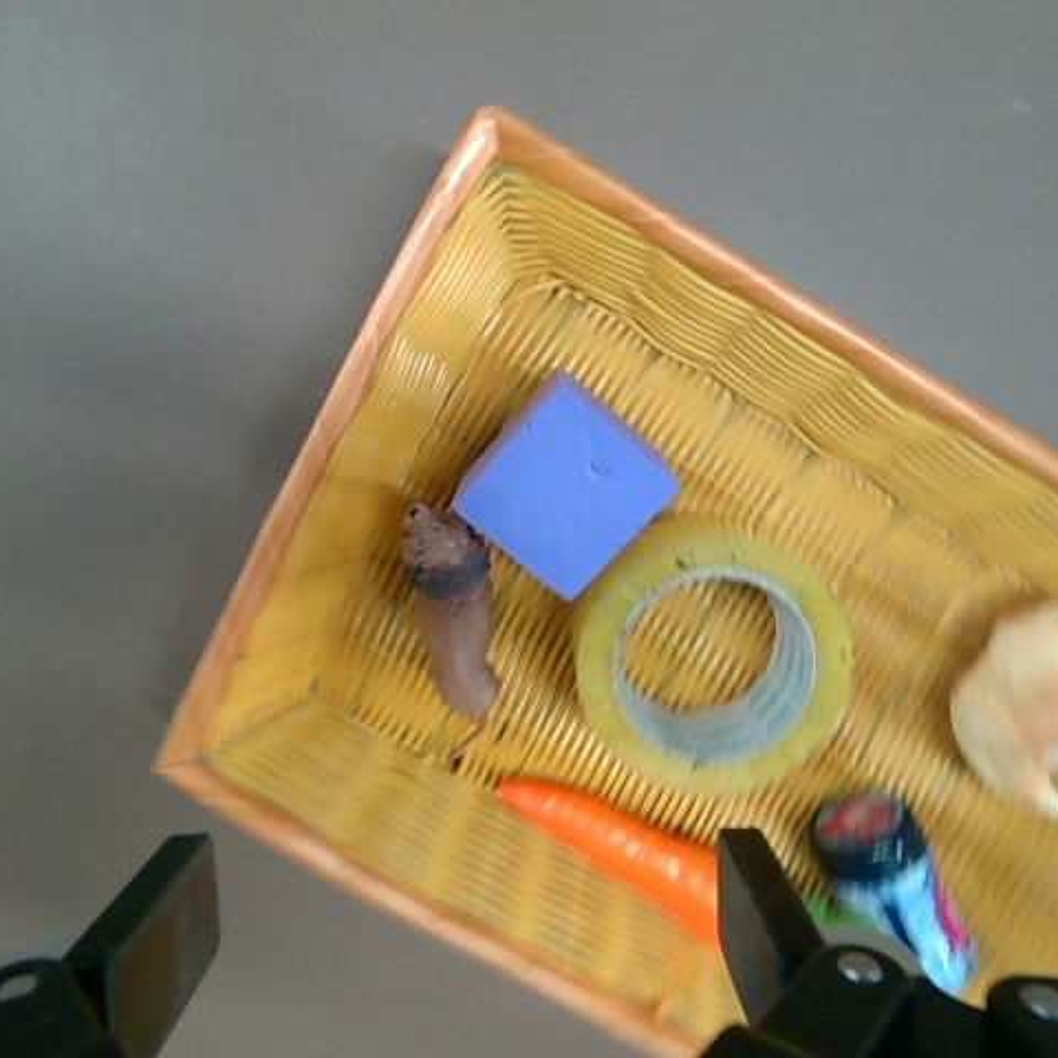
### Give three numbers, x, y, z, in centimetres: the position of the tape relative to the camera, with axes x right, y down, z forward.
(8.9, 8.9, 35.9)

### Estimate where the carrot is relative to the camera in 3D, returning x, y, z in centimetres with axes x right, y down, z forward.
(6.3, 15.3, 38.6)

